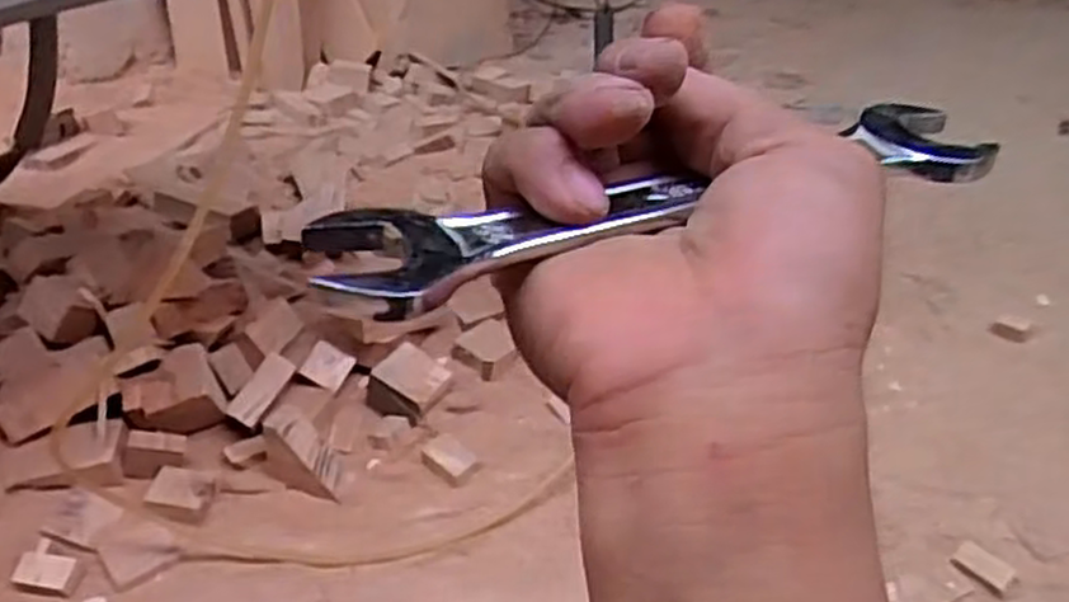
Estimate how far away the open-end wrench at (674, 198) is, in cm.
26.8
